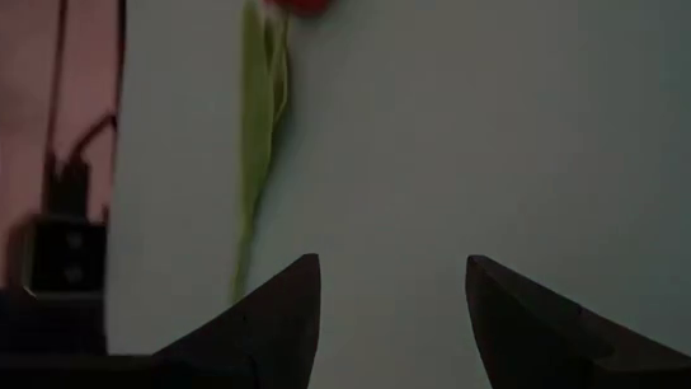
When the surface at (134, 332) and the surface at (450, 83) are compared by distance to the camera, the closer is the surface at (450, 83).
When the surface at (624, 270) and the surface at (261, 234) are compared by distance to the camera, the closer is the surface at (624, 270).
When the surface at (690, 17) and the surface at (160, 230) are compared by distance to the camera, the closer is the surface at (690, 17).
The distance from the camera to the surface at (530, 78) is 15.3 cm.
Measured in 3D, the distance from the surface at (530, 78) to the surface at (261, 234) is 13.7 cm.
